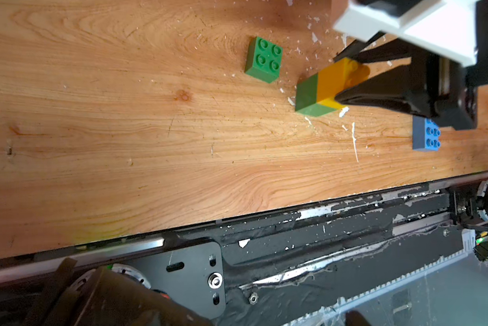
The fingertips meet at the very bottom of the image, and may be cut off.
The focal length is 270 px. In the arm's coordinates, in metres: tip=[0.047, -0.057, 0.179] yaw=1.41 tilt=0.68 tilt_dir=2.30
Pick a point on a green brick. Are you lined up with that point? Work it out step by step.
Green brick: at (265, 54)
Going straight down, the gripper lands at: (168, 239)
Gap right in the image ≈ 0.091 m
Gap up in the image ≈ 0.172 m
Image right, in the arm's axes = (cos(yaw), sin(yaw)) = (cos(1.41), sin(1.41)) = (0.160, 0.987)
Image up, in the arm's axes = (-sin(yaw), cos(yaw)) = (-0.987, 0.160)
Move = gap right × image right + gap up × image up = 0.091 × (0.160, 0.987) + 0.172 × (-0.987, 0.160) = (-0.155, 0.117) m
Goal = tip + move = (0.047, -0.057) + (-0.155, 0.117) = (-0.108, 0.060) m
Distance to move = √((-0.155)² + 0.117²) = 0.194 m
Lined up (within 0.02 m)? 0.194 ≥ 0.02, so no
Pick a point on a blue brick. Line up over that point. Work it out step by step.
Blue brick: at (425, 131)
Going straight down, the gripper lands at: (168, 239)
Gap right in the image ≈ 0.354 m
Gap up in the image ≈ 0.119 m
Image right, in the arm's axes = (cos(yaw), sin(yaw)) = (cos(1.41), sin(1.41)) = (0.160, 0.987)
Image up, in the arm's axes = (-sin(yaw), cos(yaw)) = (-0.987, 0.160)
Move = gap right × image right + gap up × image up = 0.354 × (0.160, 0.987) + 0.119 × (-0.987, 0.160) = (-0.061, 0.368) m
Goal = tip + move = (0.047, -0.057) + (-0.061, 0.368) = (-0.014, 0.311) m
Distance to move = √((-0.061)² + 0.368²) = 0.373 m
Lined up before moving (within 0.02 m)? 0.373 ≥ 0.02, so no
